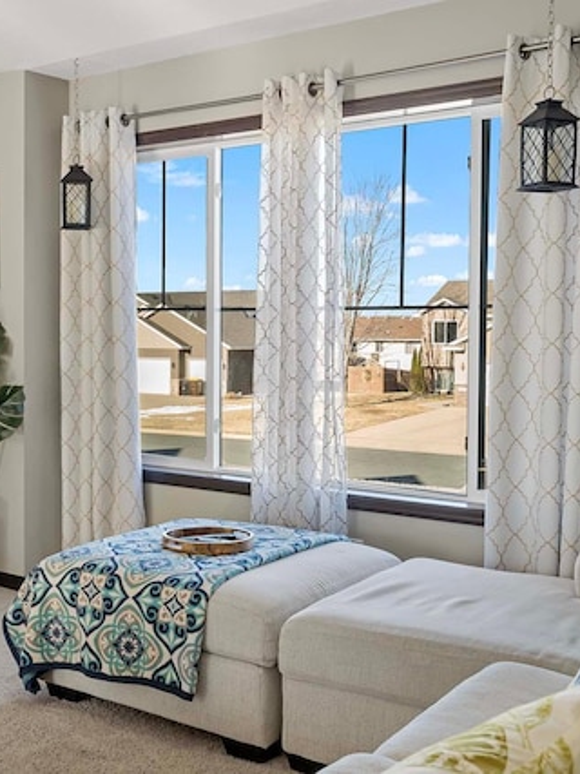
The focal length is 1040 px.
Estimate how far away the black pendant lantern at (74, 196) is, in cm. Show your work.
Edges: (76, 163), (76, 230)
Real span ~ 30.4 cm
Span in pixels = 230 - 163 = 67 px
Distance = focal length * real span / span in pixels = 1040 * 30.4 / 67 = 471.9 cm
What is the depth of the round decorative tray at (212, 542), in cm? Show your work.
Edges: (161, 540), (252, 540)
Real span ~ 31.7 cm
Span in pixels = 252 - 161 = 91 px
Distance = focal length * real span / span in pixels = 1040 * 31.7 / 91 = 362.3 cm
